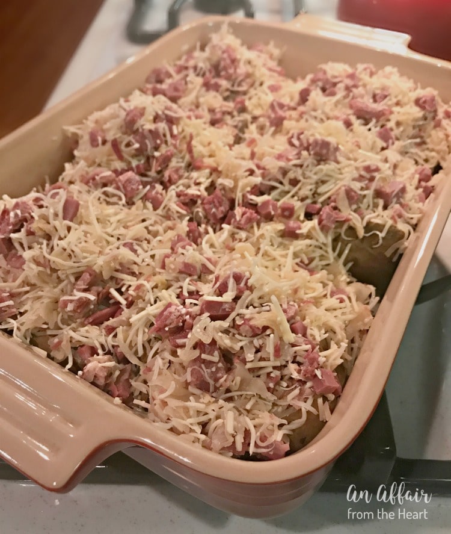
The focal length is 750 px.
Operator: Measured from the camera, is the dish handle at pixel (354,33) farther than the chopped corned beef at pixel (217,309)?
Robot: yes
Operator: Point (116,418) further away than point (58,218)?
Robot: no
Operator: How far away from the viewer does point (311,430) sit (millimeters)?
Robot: approximately 331mm
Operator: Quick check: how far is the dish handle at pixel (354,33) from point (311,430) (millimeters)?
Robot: approximately 318mm
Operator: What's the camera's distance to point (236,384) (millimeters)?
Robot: approximately 333mm
